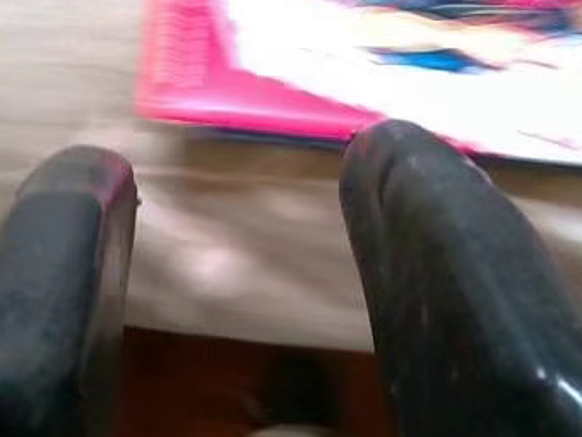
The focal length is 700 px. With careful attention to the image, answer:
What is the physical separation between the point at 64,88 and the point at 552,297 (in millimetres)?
208

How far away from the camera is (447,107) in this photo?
23.5 centimetres

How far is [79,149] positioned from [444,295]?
49mm

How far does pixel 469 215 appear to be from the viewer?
0.07 m

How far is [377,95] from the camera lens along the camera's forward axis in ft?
0.77

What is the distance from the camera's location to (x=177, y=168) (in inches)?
9.37

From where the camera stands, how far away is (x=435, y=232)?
2.78 inches

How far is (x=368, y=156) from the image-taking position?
0.09m

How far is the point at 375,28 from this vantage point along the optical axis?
0.24 meters

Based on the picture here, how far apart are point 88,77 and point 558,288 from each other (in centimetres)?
20.4

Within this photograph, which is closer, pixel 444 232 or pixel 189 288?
pixel 444 232

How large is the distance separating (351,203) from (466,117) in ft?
0.49

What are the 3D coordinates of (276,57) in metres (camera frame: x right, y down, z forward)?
(-0.006, -0.054, 0.233)

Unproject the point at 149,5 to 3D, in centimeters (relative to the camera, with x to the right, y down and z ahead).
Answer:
(-4.9, -7.3, 23.6)

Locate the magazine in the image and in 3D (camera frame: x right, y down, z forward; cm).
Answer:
(452, 47), at (5.3, -5.7, 23.6)

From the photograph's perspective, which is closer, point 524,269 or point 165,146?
point 524,269

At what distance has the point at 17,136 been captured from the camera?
0.24 meters
